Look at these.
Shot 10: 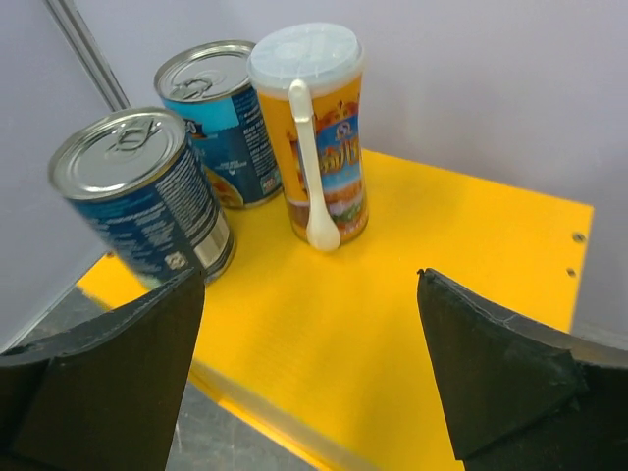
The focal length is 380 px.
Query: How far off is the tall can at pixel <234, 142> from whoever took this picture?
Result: 28.3 cm
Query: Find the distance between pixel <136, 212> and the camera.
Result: 22.1 cm
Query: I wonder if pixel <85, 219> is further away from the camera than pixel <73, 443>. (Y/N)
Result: Y
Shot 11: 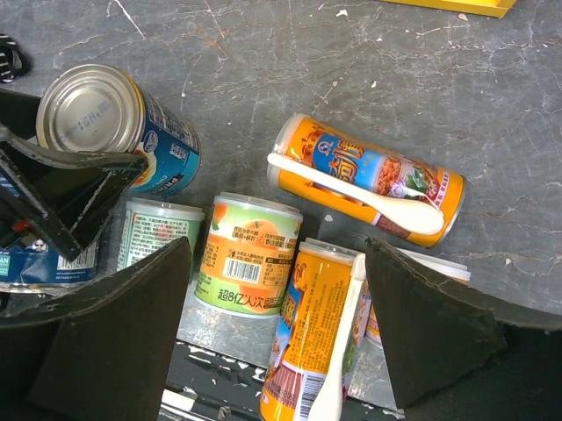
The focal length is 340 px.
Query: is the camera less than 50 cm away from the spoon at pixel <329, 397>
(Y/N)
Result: Y
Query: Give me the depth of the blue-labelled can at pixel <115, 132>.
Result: 24.0 cm
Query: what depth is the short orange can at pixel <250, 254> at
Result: 25.4 cm
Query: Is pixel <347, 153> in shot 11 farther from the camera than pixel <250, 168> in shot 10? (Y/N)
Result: N
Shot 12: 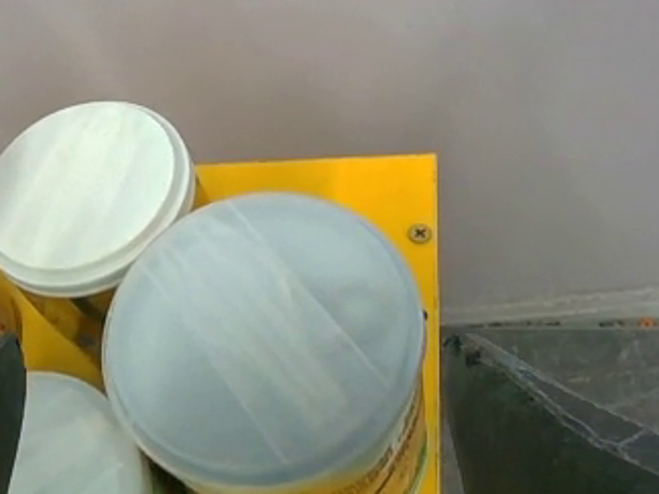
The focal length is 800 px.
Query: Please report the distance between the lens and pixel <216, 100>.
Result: 44.3 cm
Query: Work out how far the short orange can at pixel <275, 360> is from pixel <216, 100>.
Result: 29.1 cm
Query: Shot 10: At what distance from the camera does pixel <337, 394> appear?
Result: 23.3 cm
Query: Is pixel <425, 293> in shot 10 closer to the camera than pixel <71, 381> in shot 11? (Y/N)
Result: N
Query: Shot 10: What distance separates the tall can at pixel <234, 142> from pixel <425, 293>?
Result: 19.7 cm
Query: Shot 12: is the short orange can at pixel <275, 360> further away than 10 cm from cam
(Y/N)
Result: Y
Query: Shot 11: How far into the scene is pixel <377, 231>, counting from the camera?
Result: 31.2 cm
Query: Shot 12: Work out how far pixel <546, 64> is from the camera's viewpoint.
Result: 42.7 cm
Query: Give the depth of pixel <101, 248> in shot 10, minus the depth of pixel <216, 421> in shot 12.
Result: 66.8 cm
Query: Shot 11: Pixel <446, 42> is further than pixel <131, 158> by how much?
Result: 8.4 cm
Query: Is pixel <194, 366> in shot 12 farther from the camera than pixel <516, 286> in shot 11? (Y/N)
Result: N
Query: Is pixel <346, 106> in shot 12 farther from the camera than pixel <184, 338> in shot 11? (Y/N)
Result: Y
